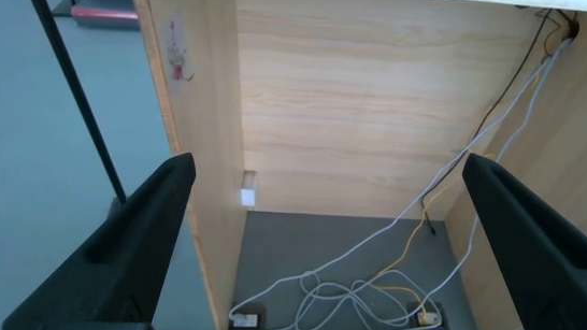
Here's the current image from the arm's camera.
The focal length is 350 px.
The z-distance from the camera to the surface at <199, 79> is 50 centimeters.
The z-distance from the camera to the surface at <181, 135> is 44 centimeters.
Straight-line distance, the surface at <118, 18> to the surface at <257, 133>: 117 centimeters.
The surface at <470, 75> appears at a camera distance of 90 centimeters.
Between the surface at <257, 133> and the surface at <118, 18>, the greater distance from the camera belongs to the surface at <118, 18>.
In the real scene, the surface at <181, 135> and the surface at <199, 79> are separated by 11 centimeters, point to point.
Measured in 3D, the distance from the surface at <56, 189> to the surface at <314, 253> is 90 centimeters.
